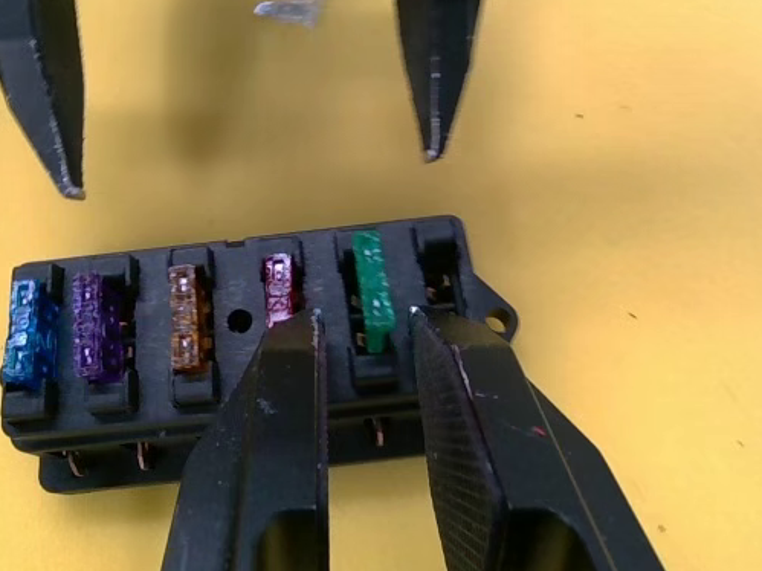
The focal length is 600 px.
Operator: If the image were flipped so that left becomes right, which side of the green fuse at pixel x=367, y=241 would the purple-tinted fuse at pixel x=98, y=344 be on, left or right?
Robot: Right
Operator: From which side of the photo should a sideways-moving cover start so that the purple-tinted fuse at pixel x=98, y=344 stays visible longer than the red fuse at pixel x=278, y=264, right or left?
Robot: Right
Operator: Plotting raw top-origin pixel (x, y) centers on a standard y-up chart, which point sits nearer the chart's top, the purple-tinted fuse at pixel x=98, y=344 or the green fuse at pixel x=367, y=241?
Robot: The purple-tinted fuse
